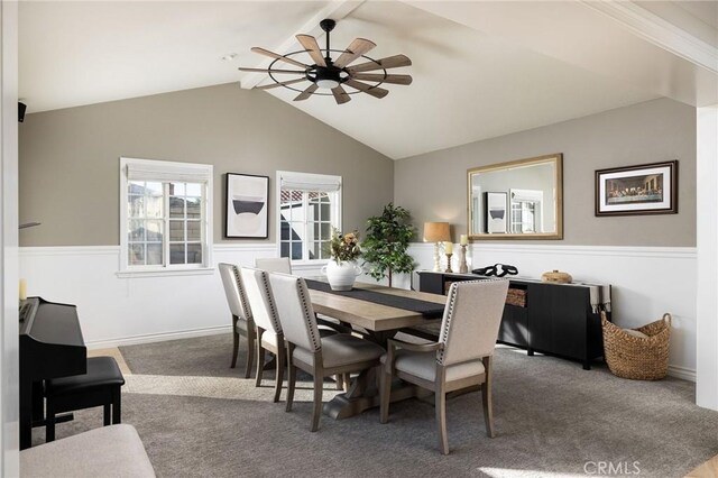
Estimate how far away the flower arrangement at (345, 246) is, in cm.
384.8
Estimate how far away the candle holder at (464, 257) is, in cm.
577.7
